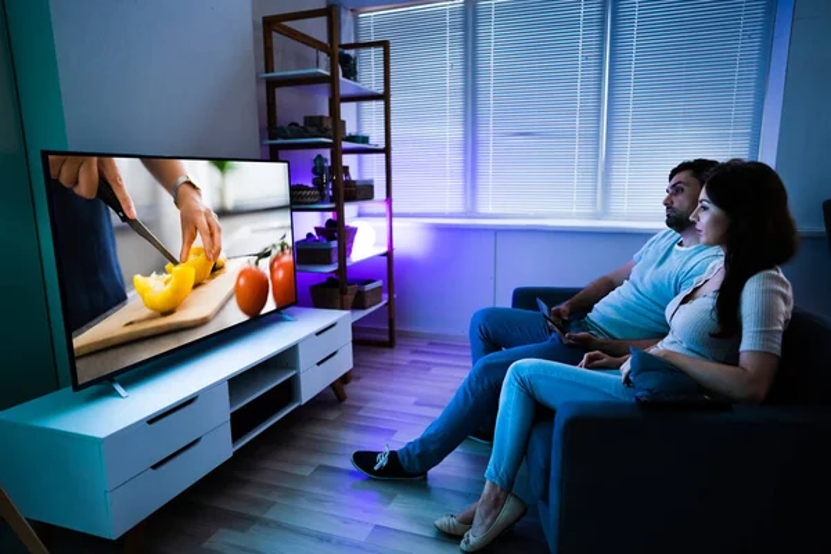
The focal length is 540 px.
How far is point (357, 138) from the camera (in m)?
3.174
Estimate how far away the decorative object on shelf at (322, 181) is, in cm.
293.8
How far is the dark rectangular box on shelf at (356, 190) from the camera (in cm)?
310.9
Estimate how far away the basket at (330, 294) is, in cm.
303.9
